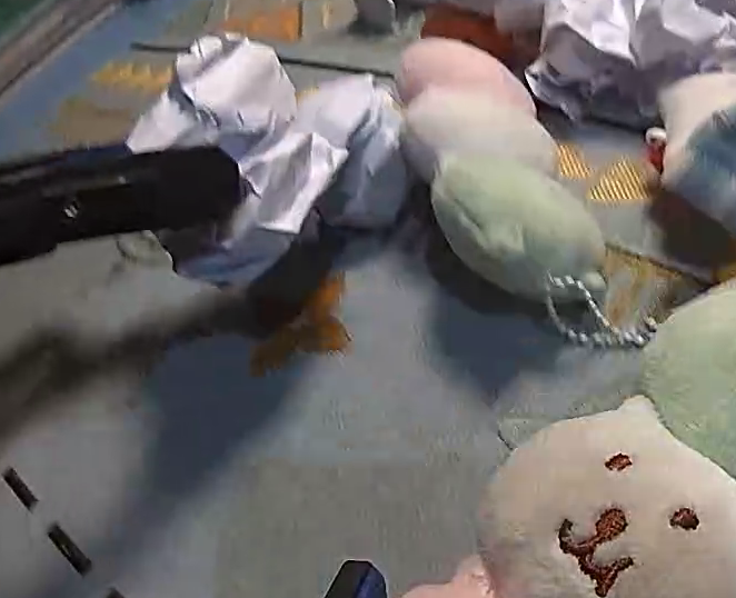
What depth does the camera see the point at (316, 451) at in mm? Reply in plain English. About 195 mm from the camera.
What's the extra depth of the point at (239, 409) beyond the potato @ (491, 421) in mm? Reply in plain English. I can't see the potato here.
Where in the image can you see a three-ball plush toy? (623, 558)
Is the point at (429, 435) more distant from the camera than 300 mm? no
